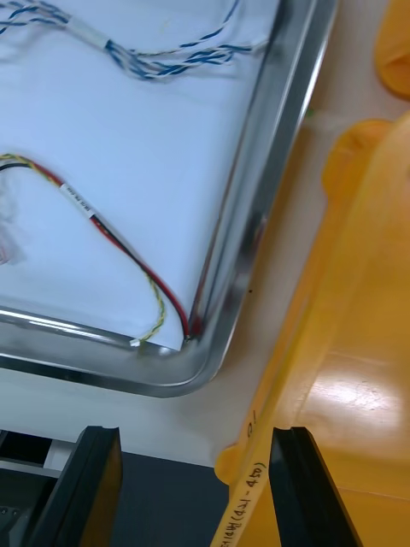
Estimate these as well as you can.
Prompt: Compare the depth of the spot at <220, 470> and the metal tray located at <170, 380>. Which is farther? Tell me briefly.
Response: The spot at <220, 470> is the more distant one.

Prompt: distance the spot at <57, 89> and the metal tray located at <170, 380>
Tell me briefly.
Response: ~17.9 cm

Prompt: Is the separation between the spot at <345, 86> and the camera under 8.5 cm?
Response: no

Prompt: If I'm looking through this camera, how far away is the spot at <287, 414>? Tell me briefly.
Response: Approximately 17.8 cm.

Prompt: which is nearer, the spot at <321, 210> or the spot at <57, 89>
Tell me briefly.
Response: It's the spot at <57, 89>.

Prompt: What's the spatial distance between the spot at <345, 86> and the spot at <220, 470>? Tell me briefly.
Response: Best guess: 29.0 cm.

Prompt: depth from camera for the spot at <77, 90>
Tell me briefly.
Response: Approximately 17.5 cm.

